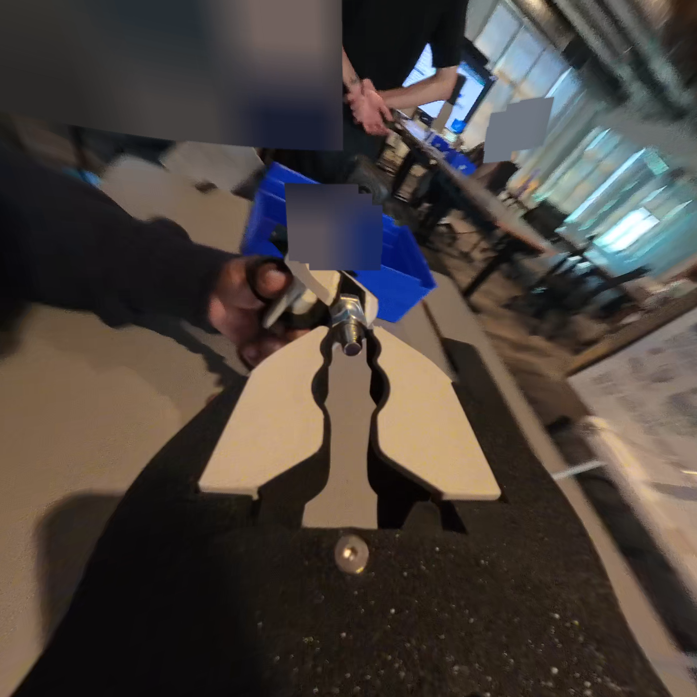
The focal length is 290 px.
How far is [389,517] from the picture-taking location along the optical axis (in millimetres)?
296

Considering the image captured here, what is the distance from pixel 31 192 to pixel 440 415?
34.9 cm

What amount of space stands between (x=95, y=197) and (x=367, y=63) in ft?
3.705

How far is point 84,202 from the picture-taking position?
252mm

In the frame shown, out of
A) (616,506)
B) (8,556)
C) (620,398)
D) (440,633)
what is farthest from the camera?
(616,506)

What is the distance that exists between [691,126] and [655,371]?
25.184ft

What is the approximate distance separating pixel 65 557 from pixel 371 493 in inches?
9.31

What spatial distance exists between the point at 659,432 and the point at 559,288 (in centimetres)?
334.1

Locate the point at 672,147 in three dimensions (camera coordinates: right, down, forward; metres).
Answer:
(5.363, -3.322, 4.835)

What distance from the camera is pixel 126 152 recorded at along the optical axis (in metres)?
1.791

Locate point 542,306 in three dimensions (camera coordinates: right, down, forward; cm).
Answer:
(222.6, -47.8, 336.1)

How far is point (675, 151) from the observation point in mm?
4822

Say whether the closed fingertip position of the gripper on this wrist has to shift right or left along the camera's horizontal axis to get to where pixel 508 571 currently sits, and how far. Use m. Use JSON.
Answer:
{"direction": "right", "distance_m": 0.026}

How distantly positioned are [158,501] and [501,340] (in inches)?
118.64

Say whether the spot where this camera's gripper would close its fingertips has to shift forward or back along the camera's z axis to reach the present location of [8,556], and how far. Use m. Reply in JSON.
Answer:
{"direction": "forward", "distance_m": 0.027}

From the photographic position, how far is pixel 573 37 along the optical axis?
15.781 ft

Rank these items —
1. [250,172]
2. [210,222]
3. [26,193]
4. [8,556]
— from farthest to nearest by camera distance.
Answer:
[250,172]
[210,222]
[26,193]
[8,556]

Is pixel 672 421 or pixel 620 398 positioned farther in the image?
pixel 620 398

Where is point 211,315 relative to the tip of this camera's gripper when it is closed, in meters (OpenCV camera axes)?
(-0.125, -0.022, 0.121)

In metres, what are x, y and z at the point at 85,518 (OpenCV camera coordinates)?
(-0.177, 0.115, 0.197)

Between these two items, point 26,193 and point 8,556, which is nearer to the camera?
point 8,556

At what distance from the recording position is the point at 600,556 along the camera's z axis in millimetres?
407

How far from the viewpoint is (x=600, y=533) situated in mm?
438

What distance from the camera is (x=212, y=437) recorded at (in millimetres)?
74

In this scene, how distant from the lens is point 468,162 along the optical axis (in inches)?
115.16

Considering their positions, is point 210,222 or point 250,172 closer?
point 210,222

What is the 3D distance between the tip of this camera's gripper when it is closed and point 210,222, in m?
0.448
